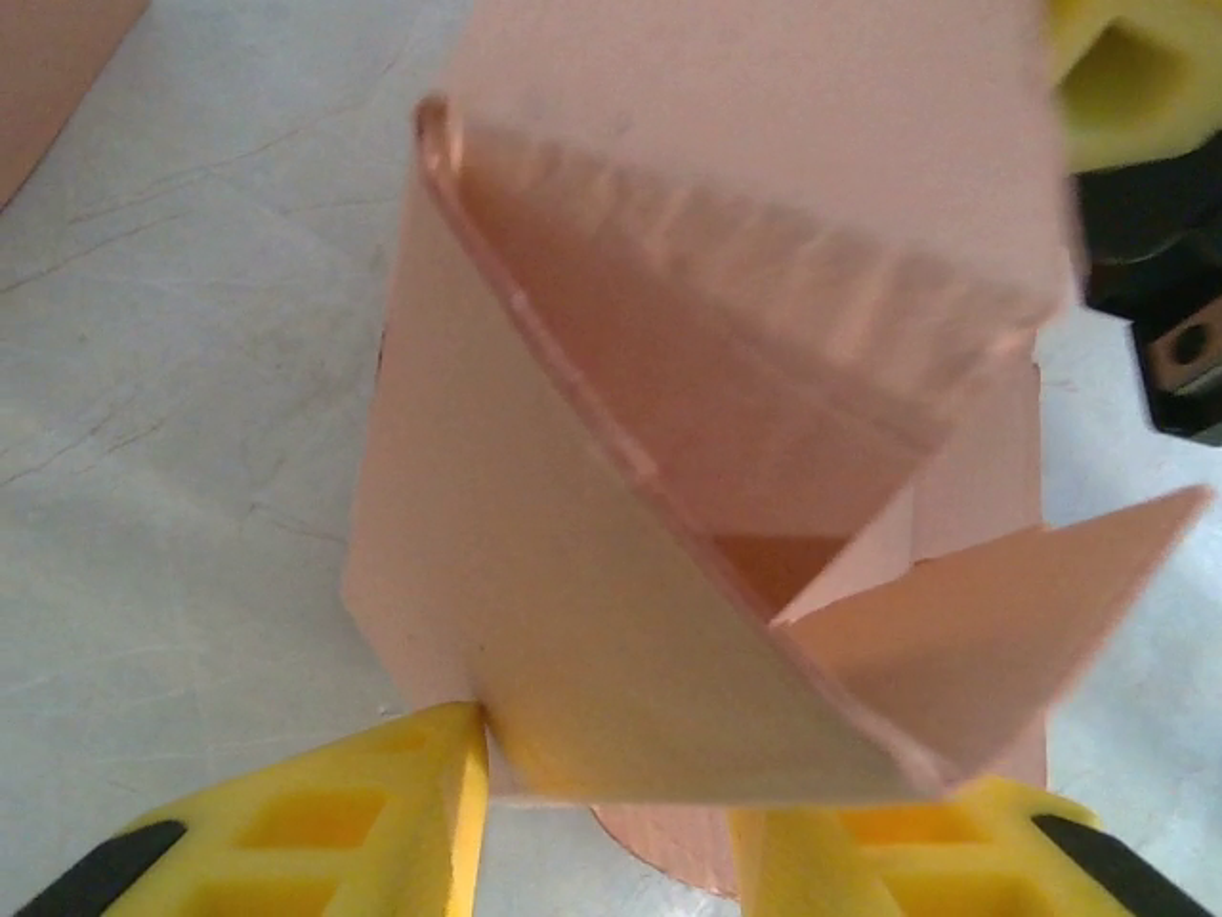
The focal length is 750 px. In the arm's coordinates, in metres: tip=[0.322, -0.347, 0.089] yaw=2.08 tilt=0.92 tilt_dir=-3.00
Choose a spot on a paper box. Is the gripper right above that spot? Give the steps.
Paper box: pixel (631, 631)
Going straight down, the gripper lands at: (462, 753)
Gap right in the image ≈ -0.015 m, ignoring height (the point only appears right of the landing spot because of the viewpoint)
Gap up in the image ≈ 0.008 m
Image right, in the arm's axes = (cos(yaw), sin(yaw)) = (cos(2.08), sin(2.08)) = (-0.487, 0.873)
Image up, in the arm's axes = (-sin(yaw), cos(yaw)) = (-0.873, -0.487)
Move = gap right · image right + gap up · image up = -0.015 · (-0.487, 0.873) + 0.008 · (-0.873, -0.487) = (0.000, -0.017) m
Goal = tip + move = (0.322, -0.347) + (0.000, -0.017) = (0.322, -0.364) m
Length of the move = √(0.000² + (-0.017)²) = 0.017 m
Lined up (within 0.02 m)? 0.017 < 0.02, so yes
